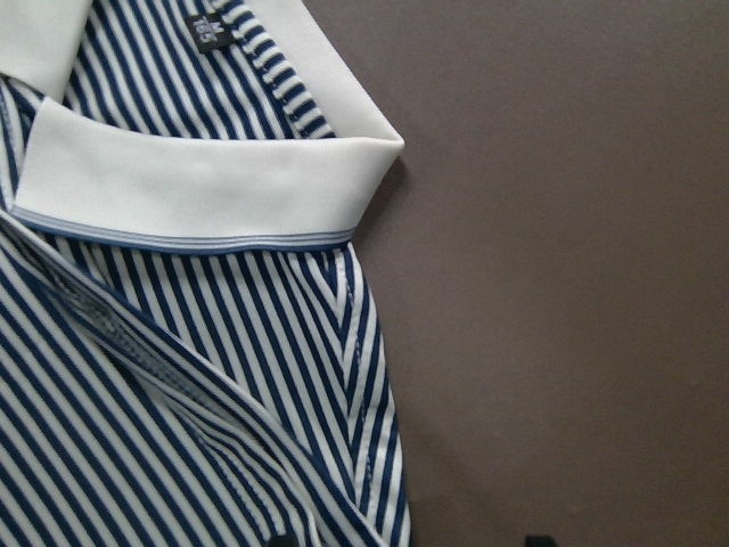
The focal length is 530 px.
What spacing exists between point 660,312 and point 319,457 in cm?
13.6

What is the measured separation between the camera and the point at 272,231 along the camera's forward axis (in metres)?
0.186

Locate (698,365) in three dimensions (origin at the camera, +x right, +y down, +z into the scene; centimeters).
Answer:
(12.3, 3.5, 19.5)

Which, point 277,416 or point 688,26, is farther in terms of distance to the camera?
point 688,26

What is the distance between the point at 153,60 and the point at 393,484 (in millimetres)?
177

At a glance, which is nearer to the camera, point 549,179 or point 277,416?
point 277,416

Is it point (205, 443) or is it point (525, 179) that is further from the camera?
point (525, 179)

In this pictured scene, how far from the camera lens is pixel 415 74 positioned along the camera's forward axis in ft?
0.668

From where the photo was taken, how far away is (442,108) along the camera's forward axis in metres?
0.202

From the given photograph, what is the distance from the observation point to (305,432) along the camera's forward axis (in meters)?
0.179

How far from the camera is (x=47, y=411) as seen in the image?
0.578ft

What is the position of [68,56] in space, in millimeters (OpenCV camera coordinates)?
(-109, -79, 193)

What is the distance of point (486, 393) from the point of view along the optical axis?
189mm

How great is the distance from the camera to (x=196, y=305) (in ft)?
0.605

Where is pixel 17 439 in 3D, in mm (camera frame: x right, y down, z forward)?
(-115, 56, 174)

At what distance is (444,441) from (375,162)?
10.2 centimetres

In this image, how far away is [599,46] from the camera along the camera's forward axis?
210mm

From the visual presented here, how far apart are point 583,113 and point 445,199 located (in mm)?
66

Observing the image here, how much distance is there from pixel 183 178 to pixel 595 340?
16.0 cm

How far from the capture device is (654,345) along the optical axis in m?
0.195

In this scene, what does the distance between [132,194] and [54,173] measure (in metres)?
0.028
